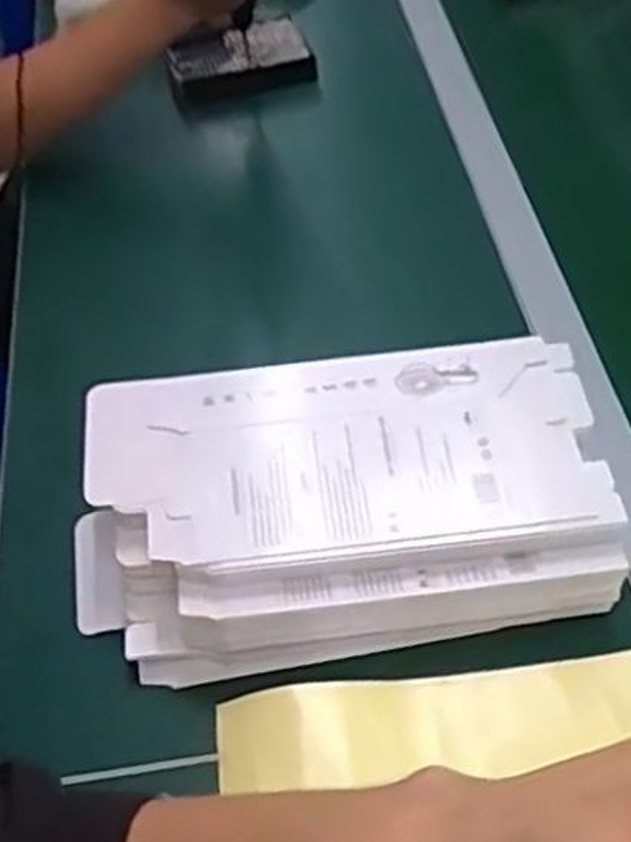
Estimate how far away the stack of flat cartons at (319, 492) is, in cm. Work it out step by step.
Edge pixels: (76, 542), (616, 485)
True size ≈ 33.7 cm
Size in pixels = √((616 − 76)² + (542 − 485)²) = 543 px
Focal length ≈ 950 px
Depth = focal length × true size ÷ size in pixels = 950 × 33.7 ÷ 543 = 59.0 cm
